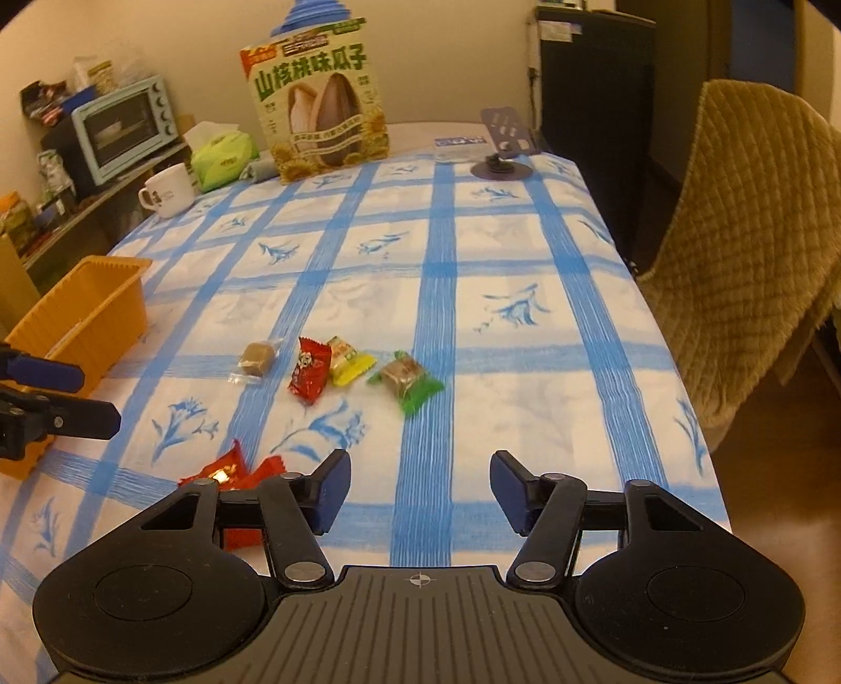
<question>For my lab report, what is the width of the red packet at (310, 373), in cm? Round it. Tell me briefly.</question>
<answer>2 cm or so.</answer>
<question>What's the span of the red packet at (310, 373) along its longest direction, in cm? Round it. Tell me briefly.</question>
<answer>Around 4 cm long.</answer>
